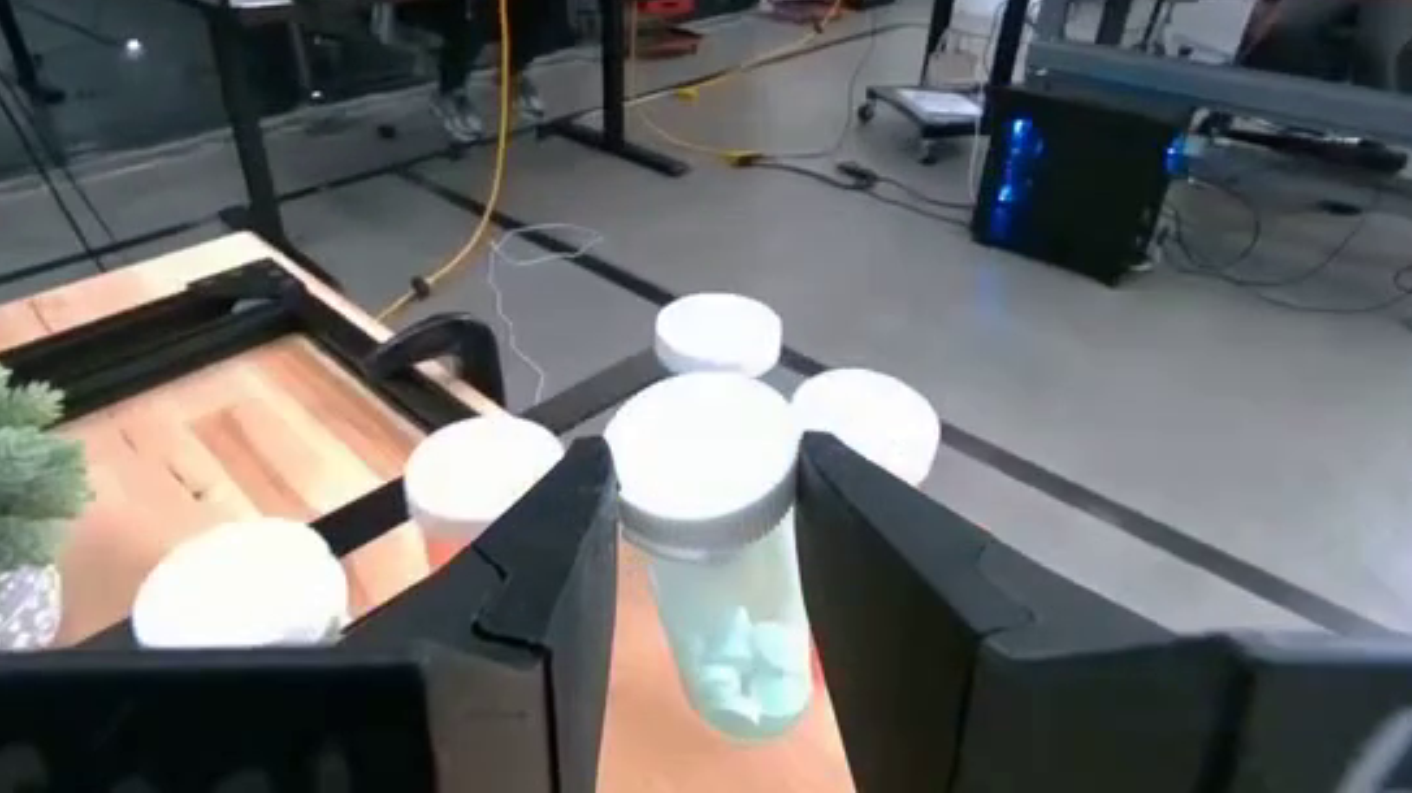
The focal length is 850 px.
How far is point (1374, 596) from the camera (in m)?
1.41
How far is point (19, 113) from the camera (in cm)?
303.0
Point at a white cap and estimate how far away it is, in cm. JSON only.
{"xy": [856, 404], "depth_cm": 15.7}
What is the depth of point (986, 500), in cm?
161.1
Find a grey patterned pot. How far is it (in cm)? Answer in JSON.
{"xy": [24, 614], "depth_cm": 32.2}
